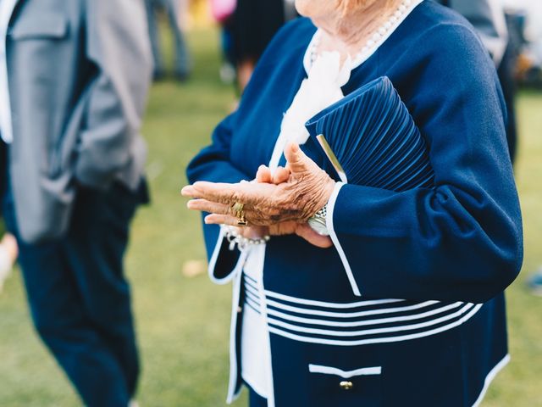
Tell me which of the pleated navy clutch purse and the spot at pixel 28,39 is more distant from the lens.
The spot at pixel 28,39
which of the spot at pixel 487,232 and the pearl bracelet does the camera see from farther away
The pearl bracelet
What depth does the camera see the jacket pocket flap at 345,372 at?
About 4.0 ft
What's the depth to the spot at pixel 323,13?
About 4.0 ft
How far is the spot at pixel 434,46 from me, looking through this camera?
About 3.7 ft
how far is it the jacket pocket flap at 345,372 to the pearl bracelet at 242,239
About 0.7 ft
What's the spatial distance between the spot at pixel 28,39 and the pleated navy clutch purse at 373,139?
About 2.5 ft
